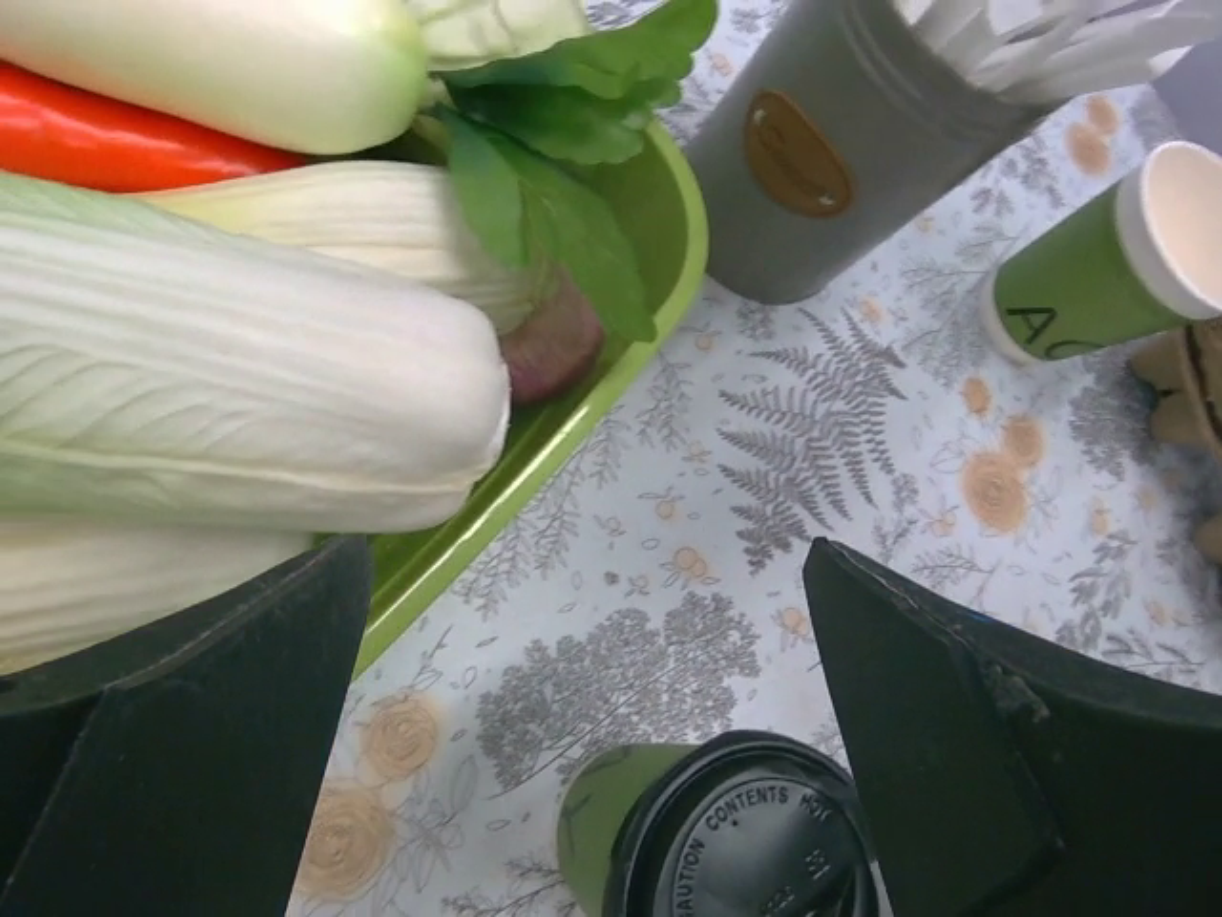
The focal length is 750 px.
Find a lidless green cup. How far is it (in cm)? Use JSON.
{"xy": [1127, 268], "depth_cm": 35.0}
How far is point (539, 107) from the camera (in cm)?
22.6
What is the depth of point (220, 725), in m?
0.091
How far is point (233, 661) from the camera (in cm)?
9.4
